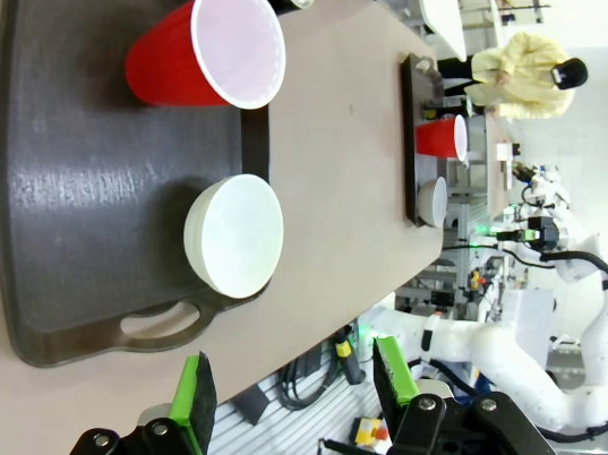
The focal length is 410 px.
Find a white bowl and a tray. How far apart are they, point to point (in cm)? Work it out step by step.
White bowl: at (234, 235), depth ≈ 38.1 cm
Tray: at (80, 190), depth ≈ 31.6 cm
Difference in the image plane ≈ 13.0 cm
Depth difference = 38.1 − 31.6 = 6.5 cm
Straight-line distance = √(difference in the image plane² + depth difference²) = √(13.0² + 6.5²) = 14.5 cm
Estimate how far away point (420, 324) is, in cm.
101.2
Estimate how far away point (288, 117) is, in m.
0.534
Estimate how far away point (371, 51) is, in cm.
73.4
